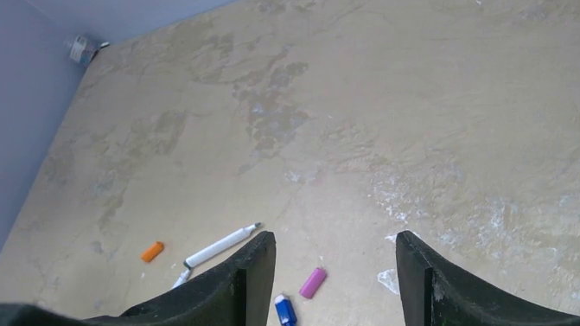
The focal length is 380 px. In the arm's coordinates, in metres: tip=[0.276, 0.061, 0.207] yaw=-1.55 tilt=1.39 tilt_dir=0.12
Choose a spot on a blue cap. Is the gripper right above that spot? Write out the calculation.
Blue cap: at (284, 314)
Spot straight below the gripper: (444, 313)
Gap right in the image ≈ -0.147 m
Gap up in the image ≈ 0.009 m
Image right, in the arm's axes = (cos(yaw), sin(yaw)) = (cos(-1.55), sin(-1.55)) = (0.021, -1.000)
Image up, in the arm's axes = (-sin(yaw), cos(yaw)) = (1.000, 0.021)
Move = gap right · image right + gap up · image up = -0.147 · (0.021, -1.000) + 0.009 · (1.000, 0.021) = (0.006, 0.147) m
New position = tip + move = (0.276, 0.061) + (0.006, 0.147) = (0.282, 0.208) m
Length of the move = √(0.006² + 0.147²) = 0.147 m
Lined up (within 0.02 m)? 0.147 ≥ 0.02, so no
